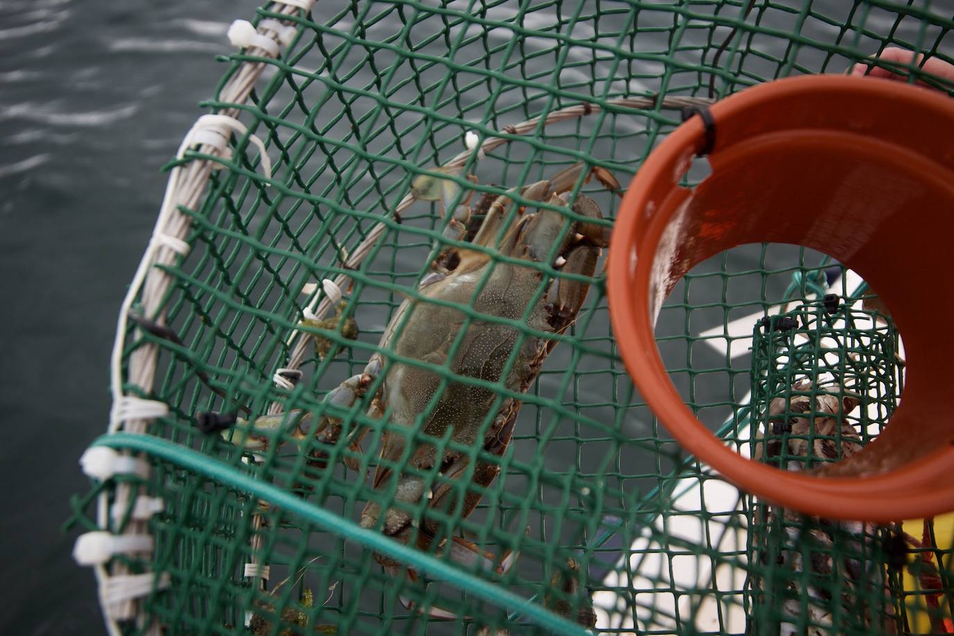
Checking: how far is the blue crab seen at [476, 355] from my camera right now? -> The camera is 30.8 centimeters from the blue crab seen at [476, 355].
